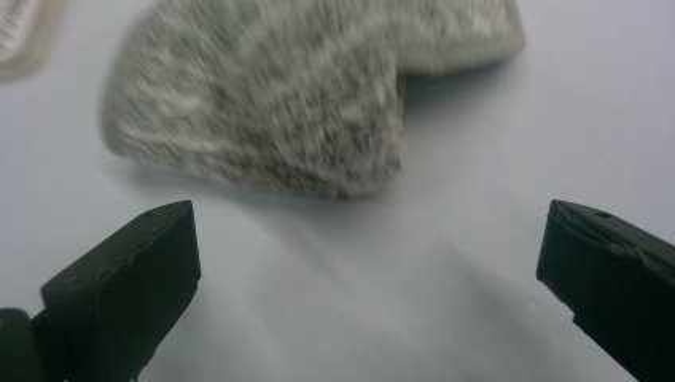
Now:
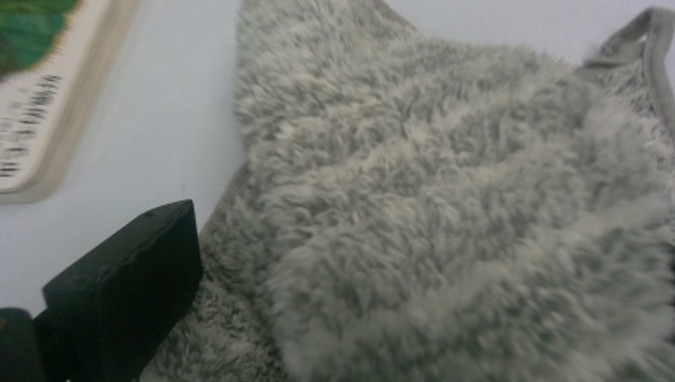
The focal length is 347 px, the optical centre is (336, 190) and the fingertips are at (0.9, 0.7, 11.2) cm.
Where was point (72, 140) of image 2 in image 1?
[50, 32]
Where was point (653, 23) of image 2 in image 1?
out of view
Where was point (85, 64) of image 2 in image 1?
out of view
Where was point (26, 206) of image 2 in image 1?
[17, 83]
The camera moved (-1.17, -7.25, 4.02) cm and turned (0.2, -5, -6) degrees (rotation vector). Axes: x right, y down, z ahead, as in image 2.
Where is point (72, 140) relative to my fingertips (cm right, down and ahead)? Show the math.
Same point in image 1: (50, 32)
Lens distortion: small
With the camera's turn undone = (50, 32) rotated by (-0.2, 5, 6) degrees = (114, 17)
Disparity in y = 17 - 140 = -123 px
Pixels from centre = 17 - 190 = -173 px
Depth = (focal length · move down - pixels from centre · move ahead) / disparity = (347 · (-7.25) - (-173) · 4.02) / (-123) = (-2515.75 - (-695.46)) / (-123) = -1820.29 / (-123) = 14.8 cm
Right of the camera = (x - centre x) · depth / focal length = (72 - 336) · 14.8 / 347 = -11.3 cm
Down from the camera = (y - centre y) · depth / focal length = (140 - 190) · 14.8 / 347 = -2.1 cm
Offset = (right, down, depth) - fingertips = (-11.3, -2.1, 14.8) - (0.9, 0.7, 11.2) = (-12.2, -2.8, 3.6) cm
Would the fingertips close on that exact spot? no
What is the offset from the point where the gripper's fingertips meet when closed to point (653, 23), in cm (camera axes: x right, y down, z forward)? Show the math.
Same point in image 1: out of view, so can't triangulate
Depth ≈ 16.0 cm
Right of the camera = (x - centre x) · depth / focal length = (653 - 336) · 16.0 / 347 = 14.6 cm
Down from the camera = (y - centre y) · depth / focal length = (23 - 190) · 16.0 / 347 = -7.7 cm
Offset = (right, down, depth) - fingertips = (14.6, -7.7, 16.0) - (0.9, 0.7, 11.2) = (13.7, -8.4, 4.8) cm
Would the fingertips close on that exact spot? no
